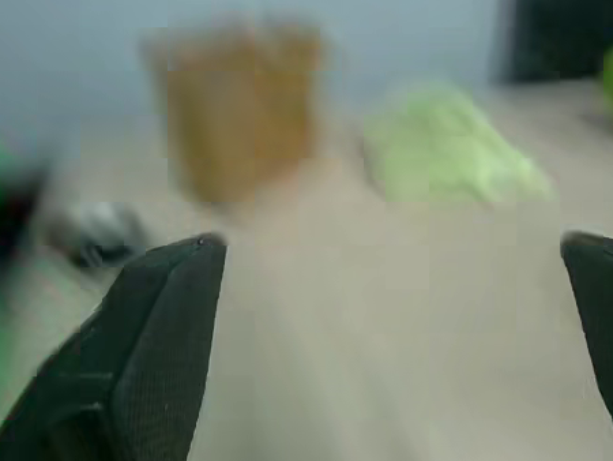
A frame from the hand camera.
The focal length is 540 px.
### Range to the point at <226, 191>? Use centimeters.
Roughly 43.3 cm

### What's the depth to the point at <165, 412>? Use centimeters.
Roughly 7.1 cm

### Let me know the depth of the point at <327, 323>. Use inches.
Roughly 12.0 in

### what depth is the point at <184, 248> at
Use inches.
Roughly 3.4 in

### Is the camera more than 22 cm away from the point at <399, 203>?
Yes

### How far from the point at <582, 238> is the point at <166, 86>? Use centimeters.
Roughly 37.8 cm

